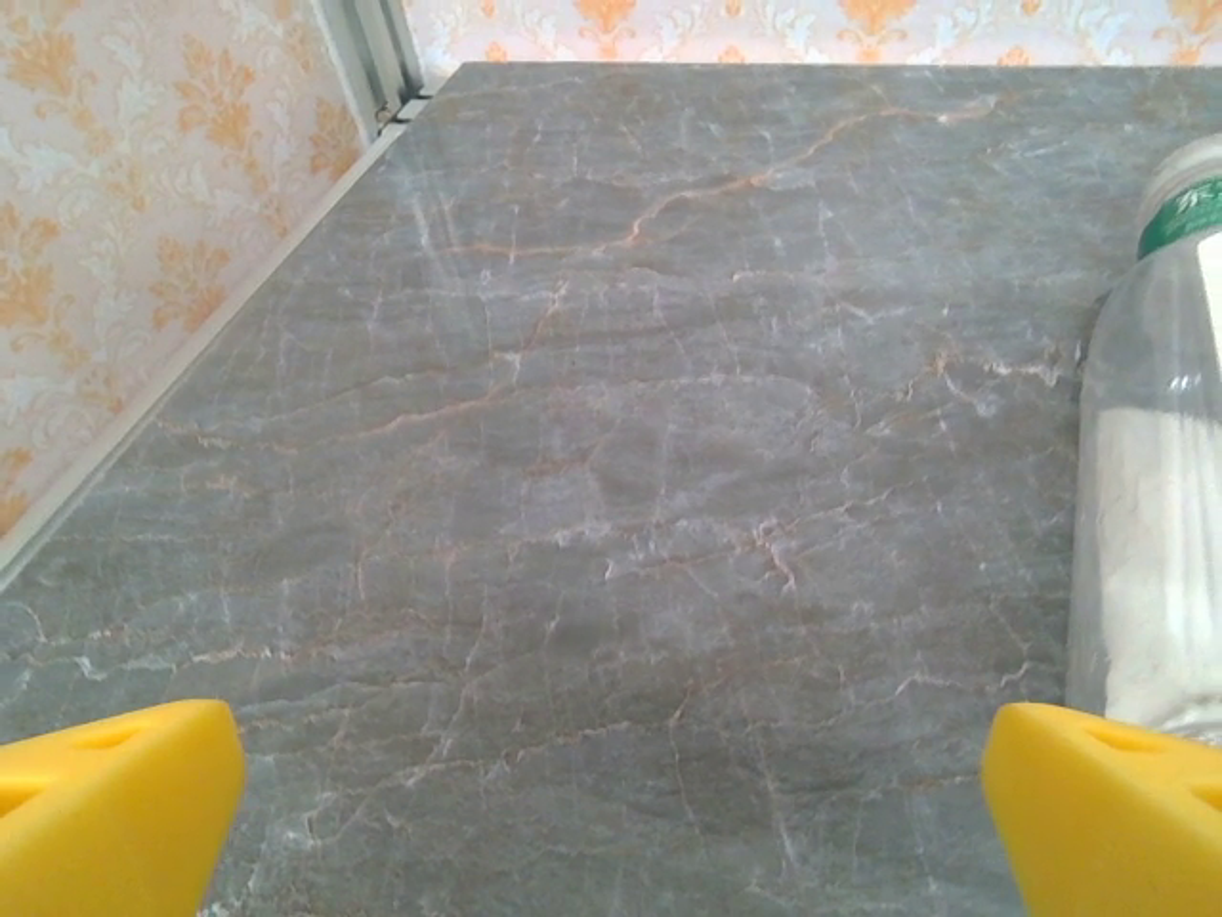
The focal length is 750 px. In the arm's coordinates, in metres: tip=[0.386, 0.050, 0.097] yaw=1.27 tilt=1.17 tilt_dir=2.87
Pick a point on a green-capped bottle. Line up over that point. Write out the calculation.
Green-capped bottle: at (1152, 480)
Spot straight below the gripper: (646, 889)
Gap right in the image: about 0.105 m
Gap up in the image: about 0.060 m
Image right, in the arm's axes = (cos(yaw), sin(yaw)) = (cos(1.27), sin(1.27)) = (0.296, 0.955)
Image up, in the arm's axes = (-sin(yaw), cos(yaw)) = (-0.955, 0.296)
Move = gap right * image right + gap up * image up = 0.105 * (0.296, 0.955) + 0.060 * (-0.955, 0.296) = (-0.026, 0.118) m
Goal = tip + move = (0.386, 0.050) + (-0.026, 0.118) = (0.360, 0.168) m
Length of the move = sqrt((-0.026)^2 + 0.118^2) = 0.121 m
Lined up already (within 0.02 m)? 0.121 >= 0.02, so no
